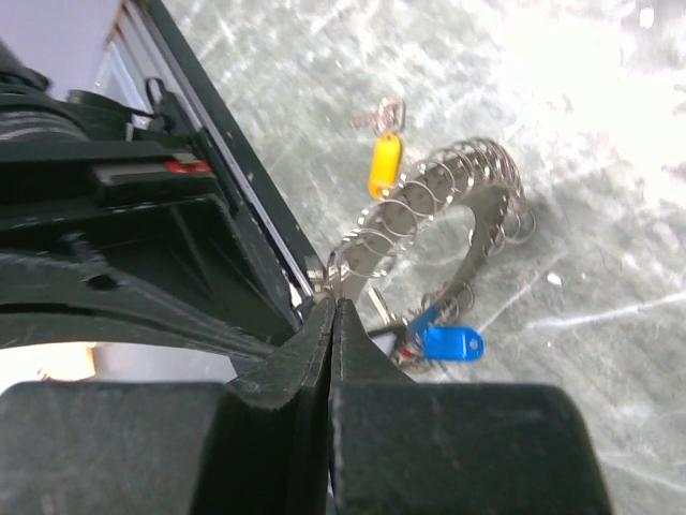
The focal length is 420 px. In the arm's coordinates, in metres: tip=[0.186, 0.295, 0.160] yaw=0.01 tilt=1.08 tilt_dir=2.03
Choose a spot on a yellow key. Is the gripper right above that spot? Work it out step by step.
Yellow key: at (389, 147)
Where the gripper would land: (494, 292)
Gap right in the picture ≈ -0.072 m
Gap up in the picture ≈ 0.103 m
Picture right, in the arm's axes = (cos(yaw), sin(yaw)) = (cos(0.01), sin(0.01)) = (1.000, 0.010)
Picture up, in the arm's axes = (-sin(yaw), cos(yaw)) = (-0.010, 1.000)
Move = gap right × picture right + gap up × picture up = -0.072 × (1.000, 0.010) + 0.103 × (-0.010, 1.000) = (-0.073, 0.102) m
New position = tip + move = (0.186, 0.295) + (-0.073, 0.102) = (0.113, 0.397) m
Length of the move = √((-0.073)² + 0.102²) = 0.125 m
Lined up (within 0.02 m)? 0.125 ≥ 0.02, so no
